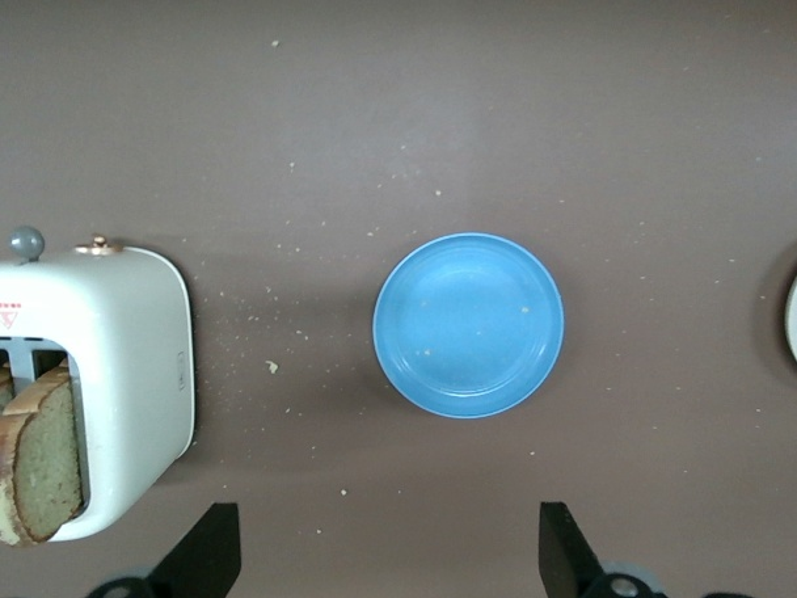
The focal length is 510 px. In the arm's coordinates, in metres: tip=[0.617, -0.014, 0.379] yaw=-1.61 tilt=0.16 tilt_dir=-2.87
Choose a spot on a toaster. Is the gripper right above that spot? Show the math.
Toaster: at (100, 307)
Going straight down, the gripper lands at: (396, 295)
Error right in the image ≈ -0.220 m
Error up in the image ≈ 0.023 m, after correcting for the viewing angle (in raw pixels, the point is below the landing spot)
Image right, in the arm's axes = (cos(yaw), sin(yaw)) = (cos(-1.61), sin(-1.61)) = (-0.039, -0.999)
Image up, in the arm's axes = (-sin(yaw), cos(yaw)) = (0.999, -0.039)
Move = error right × image right + error up × image up = -0.220 × (-0.039, -0.999) + 0.023 × (0.999, -0.039) = (0.032, 0.219) m
Target = tip + move = (0.617, -0.014) + (0.032, 0.219) = (0.649, 0.205) m
Distance to move = √(0.032² + 0.219²) = 0.221 m
Lined up (within 0.02 m)? 0.221 ≥ 0.02, so no
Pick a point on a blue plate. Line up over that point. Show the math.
Blue plate: at (467, 320)
Going straight down, the gripper lands at: (396, 295)
Error right in the image ≈ 0.075 m
Error up in the image ≈ -0.031 m
Image right, in the arm's axes = (cos(yaw), sin(yaw)) = (cos(-1.61), sin(-1.61)) = (-0.039, -0.999)
Image up, in the arm's axes = (-sin(yaw), cos(yaw)) = (0.999, -0.039)
Move = error right × image right + error up × image up = 0.075 × (-0.039, -0.999) + (-0.031) × (0.999, -0.039) = (-0.034, -0.074) m
Target = tip + move = (0.617, -0.014) + (-0.034, -0.074) = (0.583, -0.088) m
Distance to move = √((-0.034)² + (-0.074)²) = 0.081 m
Already lined up (within 0.02 m)? 0.081 ≥ 0.02, so no
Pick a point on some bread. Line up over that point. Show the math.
Bread: at (39, 446)
Going straight down, the gripper lands at: (396, 295)
Error right in the image ≈ -0.245 m
Error up in the image ≈ -0.062 m
Image right, in the arm's axes = (cos(yaw), sin(yaw)) = (cos(-1.61), sin(-1.61)) = (-0.039, -0.999)
Image up, in the arm's axes = (-sin(yaw), cos(yaw)) = (0.999, -0.039)
Move = error right × image right + error up × image up = -0.245 × (-0.039, -0.999) + (-0.062) × (0.999, -0.039) = (-0.052, 0.247) m
Target = tip + move = (0.617, -0.014) + (-0.052, 0.247) = (0.565, 0.233) m
Distance to move = √((-0.052)² + 0.247²) = 0.252 m
Already lined up (within 0.02 m)? 0.252 ≥ 0.02, so no
